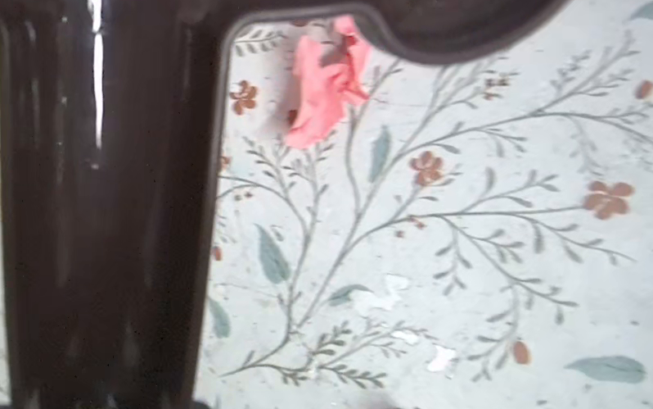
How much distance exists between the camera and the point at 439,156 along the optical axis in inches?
12.62

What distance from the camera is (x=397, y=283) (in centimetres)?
32.9

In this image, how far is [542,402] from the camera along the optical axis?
34.0 centimetres

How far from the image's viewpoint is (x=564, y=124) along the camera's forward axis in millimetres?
320

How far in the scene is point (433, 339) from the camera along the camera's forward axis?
0.335 metres

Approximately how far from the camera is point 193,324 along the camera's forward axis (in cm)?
8.6

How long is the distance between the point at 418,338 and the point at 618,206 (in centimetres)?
10.5

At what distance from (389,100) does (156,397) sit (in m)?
0.247

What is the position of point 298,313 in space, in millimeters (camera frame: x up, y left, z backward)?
(-56, 18, -330)

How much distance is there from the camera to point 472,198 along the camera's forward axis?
12.77 inches

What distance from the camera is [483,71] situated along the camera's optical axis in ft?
1.033

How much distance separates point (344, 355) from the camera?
335mm

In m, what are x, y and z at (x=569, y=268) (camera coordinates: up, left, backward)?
(-0.025, -0.103, -0.331)

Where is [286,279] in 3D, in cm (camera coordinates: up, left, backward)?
(-3.9, 2.4, -32.7)

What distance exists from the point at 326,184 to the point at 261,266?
5.6 cm

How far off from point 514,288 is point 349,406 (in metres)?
0.098
